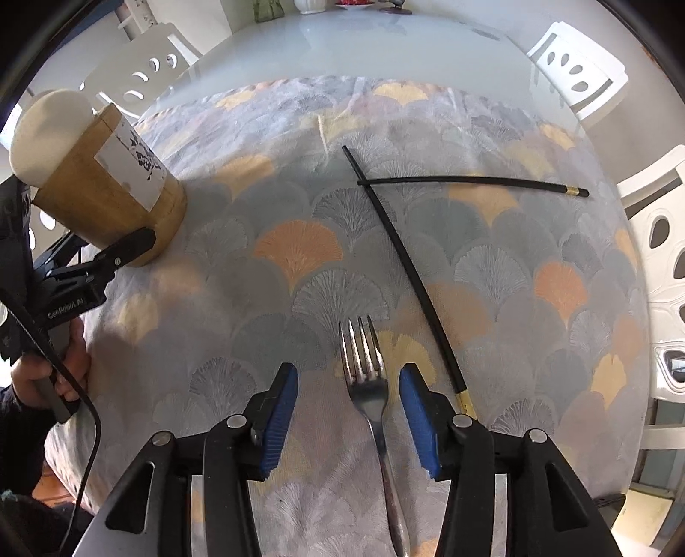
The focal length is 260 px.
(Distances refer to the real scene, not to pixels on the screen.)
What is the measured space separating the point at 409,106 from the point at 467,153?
8.1cm

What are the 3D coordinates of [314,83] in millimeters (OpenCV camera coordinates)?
(-34, -252, 222)

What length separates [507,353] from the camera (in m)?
0.141

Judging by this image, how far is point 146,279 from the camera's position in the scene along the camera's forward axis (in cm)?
17.5

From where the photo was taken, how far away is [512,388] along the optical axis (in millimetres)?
134

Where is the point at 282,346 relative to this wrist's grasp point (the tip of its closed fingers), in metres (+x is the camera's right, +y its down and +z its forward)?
(-0.038, -0.011, 0.024)

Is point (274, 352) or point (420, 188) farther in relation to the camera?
point (420, 188)

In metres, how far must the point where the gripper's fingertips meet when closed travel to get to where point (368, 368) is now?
0.017

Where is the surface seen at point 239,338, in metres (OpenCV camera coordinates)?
(-0.067, 0.022, 0.157)

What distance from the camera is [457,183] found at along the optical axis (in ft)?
0.572

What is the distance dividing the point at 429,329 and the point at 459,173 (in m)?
0.129

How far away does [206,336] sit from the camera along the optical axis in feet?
0.520

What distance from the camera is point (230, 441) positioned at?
0.209 feet

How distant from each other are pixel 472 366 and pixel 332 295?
0.096 metres

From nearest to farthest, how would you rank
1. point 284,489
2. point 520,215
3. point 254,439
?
1. point 254,439
2. point 284,489
3. point 520,215

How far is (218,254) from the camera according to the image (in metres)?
0.173

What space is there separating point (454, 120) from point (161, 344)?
1.053ft

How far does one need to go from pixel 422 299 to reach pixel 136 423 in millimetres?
233

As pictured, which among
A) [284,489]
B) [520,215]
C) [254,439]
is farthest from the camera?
[520,215]

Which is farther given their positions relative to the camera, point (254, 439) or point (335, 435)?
point (335, 435)

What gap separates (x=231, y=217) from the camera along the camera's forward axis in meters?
0.181

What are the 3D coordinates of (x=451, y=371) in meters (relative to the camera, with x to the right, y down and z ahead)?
(0.062, 0.039, 0.141)

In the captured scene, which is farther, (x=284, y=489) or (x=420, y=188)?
(x=420, y=188)

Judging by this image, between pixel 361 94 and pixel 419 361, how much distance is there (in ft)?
0.858

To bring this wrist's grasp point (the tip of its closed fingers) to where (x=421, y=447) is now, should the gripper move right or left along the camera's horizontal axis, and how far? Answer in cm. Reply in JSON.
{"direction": "right", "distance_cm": 2.6}

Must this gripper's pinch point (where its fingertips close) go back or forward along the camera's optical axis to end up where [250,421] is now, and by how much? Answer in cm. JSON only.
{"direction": "back", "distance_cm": 5.5}

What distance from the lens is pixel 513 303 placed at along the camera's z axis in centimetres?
14.9
